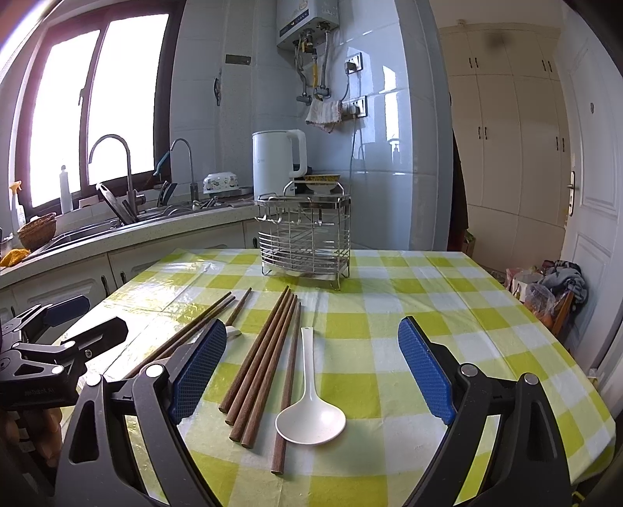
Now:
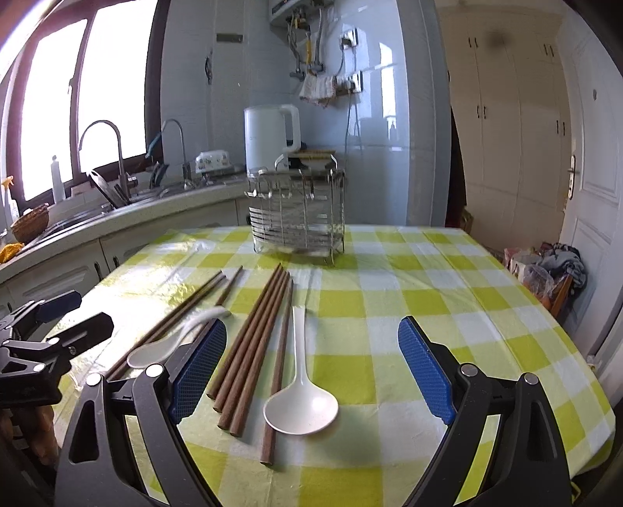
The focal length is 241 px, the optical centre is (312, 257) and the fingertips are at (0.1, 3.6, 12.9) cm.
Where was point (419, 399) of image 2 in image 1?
[421, 412]
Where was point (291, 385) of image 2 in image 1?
[300, 401]
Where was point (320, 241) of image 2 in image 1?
[326, 266]
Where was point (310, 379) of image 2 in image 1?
[318, 395]
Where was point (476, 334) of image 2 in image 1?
[476, 352]
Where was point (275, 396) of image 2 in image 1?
[285, 411]
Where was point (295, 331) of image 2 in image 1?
[304, 351]
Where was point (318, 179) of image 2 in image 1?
[325, 206]
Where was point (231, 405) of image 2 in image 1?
[243, 419]
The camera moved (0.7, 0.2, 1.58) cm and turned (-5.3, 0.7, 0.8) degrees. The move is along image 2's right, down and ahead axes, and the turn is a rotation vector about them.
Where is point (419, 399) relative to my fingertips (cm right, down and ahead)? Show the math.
Match in image 1: (421, 412)
Lens distortion: too large to triangulate
Depth ≈ 16.8 cm
Right of the camera ≈ 9.3 cm
Down from the camera ≈ 12.4 cm
From the fingertips = (right, down, depth) − fingertips = (9.3, 12.4, 16.8) − (0.1, 3.6, 12.9) = (9.2, 8.8, 3.9) cm
Would closing now pinch that exact spot? no
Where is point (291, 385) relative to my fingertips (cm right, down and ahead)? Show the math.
Match in image 1: (300, 401)
Lens distortion: too large to triangulate
Depth ≈ 18.4 cm
Right of the camera ≈ -1.8 cm
Down from the camera ≈ 10.9 cm
From the fingertips = (right, down, depth) − fingertips = (-1.8, 10.9, 18.4) − (0.1, 3.6, 12.9) = (-1.9, 7.3, 5.5) cm
Would closing now pinch that exact spot? no
